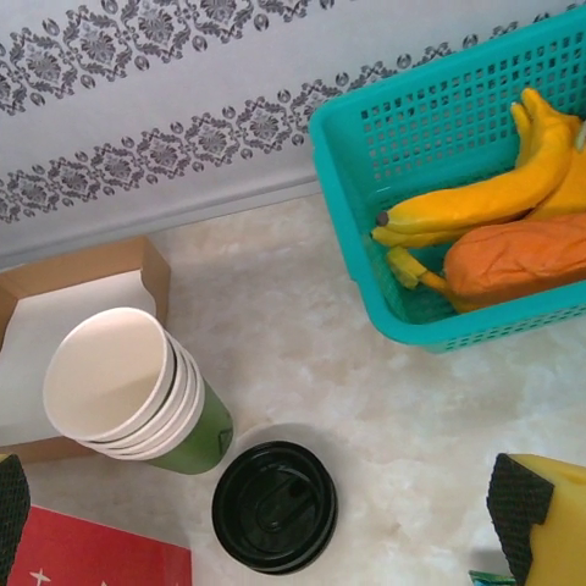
### Do you know how wide the black lid is? I need it in m.
My estimate is 0.087m.

